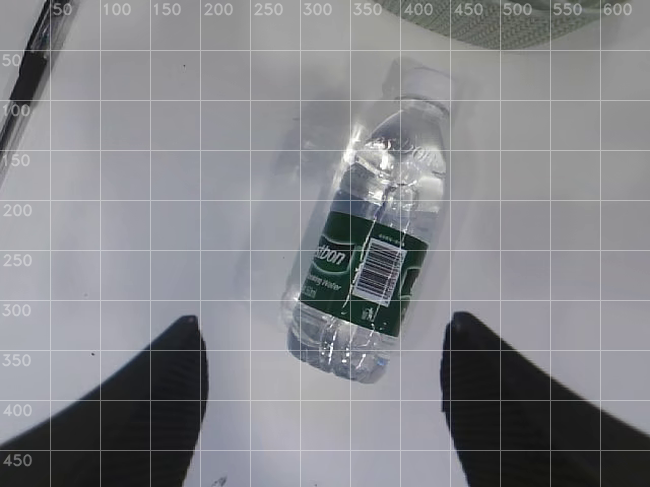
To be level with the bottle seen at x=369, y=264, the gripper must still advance 12cm.
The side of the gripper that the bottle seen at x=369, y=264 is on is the right.
